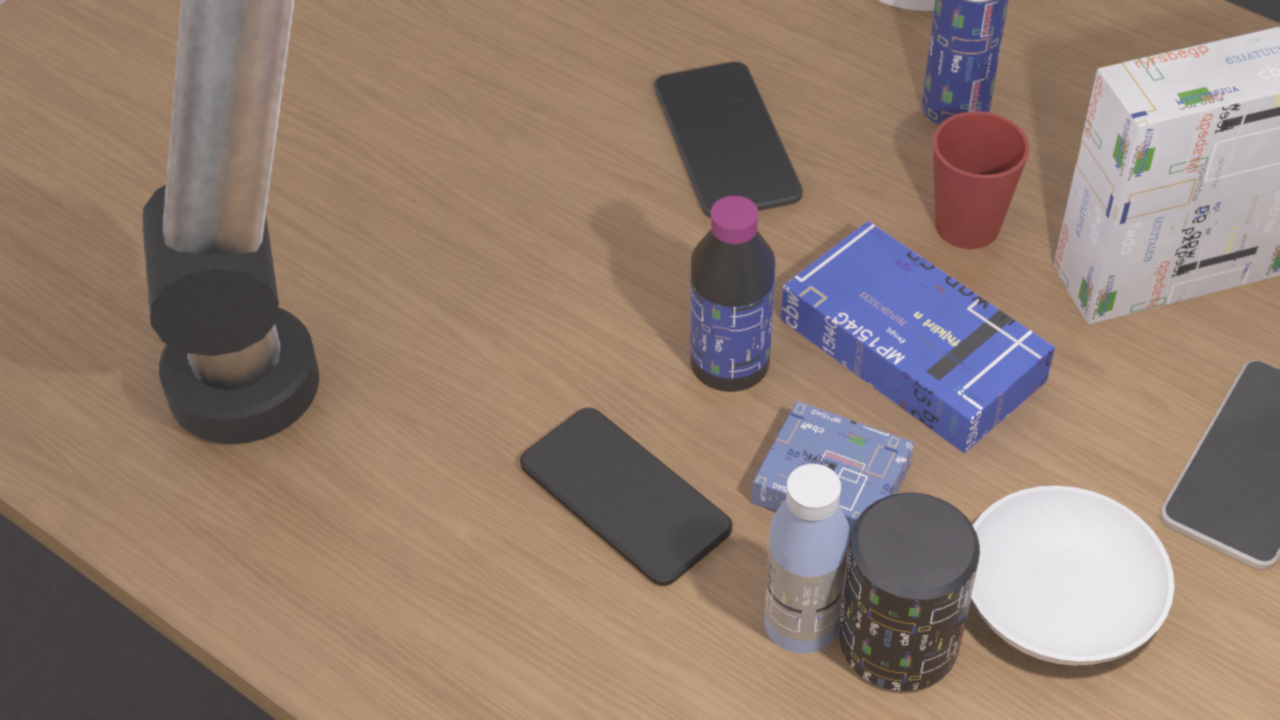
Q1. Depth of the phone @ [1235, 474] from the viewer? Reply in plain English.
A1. Approximately 1.22m.

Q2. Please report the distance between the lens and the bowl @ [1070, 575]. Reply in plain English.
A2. Somewhere near 1.17m.

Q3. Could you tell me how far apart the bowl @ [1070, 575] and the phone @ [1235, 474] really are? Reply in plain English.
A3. It's about 0.14m.

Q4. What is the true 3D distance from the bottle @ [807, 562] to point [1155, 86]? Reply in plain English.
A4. About 0.39m.

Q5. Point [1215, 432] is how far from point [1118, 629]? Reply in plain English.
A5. Just about 0.18m.

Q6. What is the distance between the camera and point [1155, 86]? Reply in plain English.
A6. That's 1.19m.

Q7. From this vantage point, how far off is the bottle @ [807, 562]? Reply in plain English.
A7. Approximately 1.07m.

